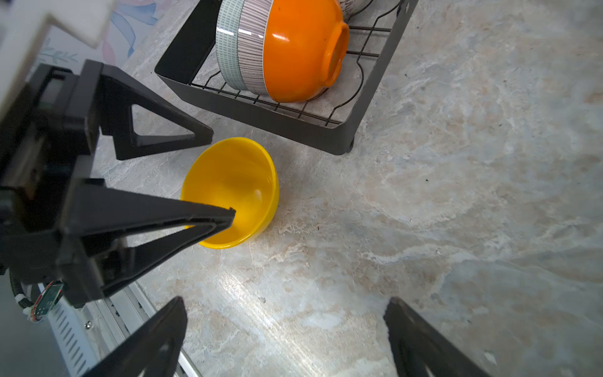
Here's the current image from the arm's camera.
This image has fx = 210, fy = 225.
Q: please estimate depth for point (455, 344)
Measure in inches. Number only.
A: 6.8
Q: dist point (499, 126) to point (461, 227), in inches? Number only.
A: 4.2
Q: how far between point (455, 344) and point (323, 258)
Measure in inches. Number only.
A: 4.9
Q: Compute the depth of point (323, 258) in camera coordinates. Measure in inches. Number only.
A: 8.8
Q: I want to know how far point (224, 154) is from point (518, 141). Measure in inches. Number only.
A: 11.8
